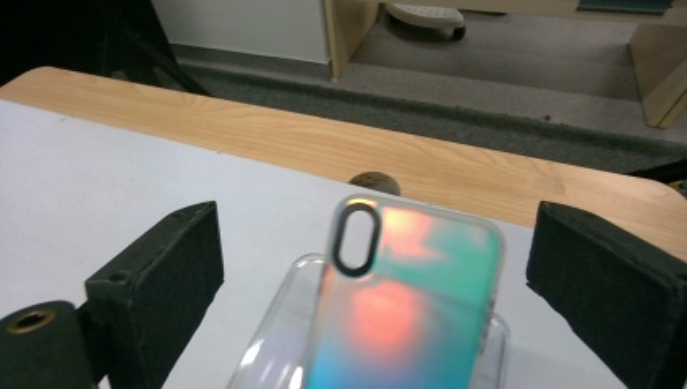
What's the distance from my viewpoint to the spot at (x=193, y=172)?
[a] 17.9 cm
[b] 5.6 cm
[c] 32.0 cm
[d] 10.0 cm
c
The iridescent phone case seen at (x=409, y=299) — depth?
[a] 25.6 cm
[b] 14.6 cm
b
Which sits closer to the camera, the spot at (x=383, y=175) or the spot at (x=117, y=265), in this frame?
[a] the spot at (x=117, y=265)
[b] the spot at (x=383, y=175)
a
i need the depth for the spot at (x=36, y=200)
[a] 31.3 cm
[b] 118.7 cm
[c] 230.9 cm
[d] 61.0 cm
a
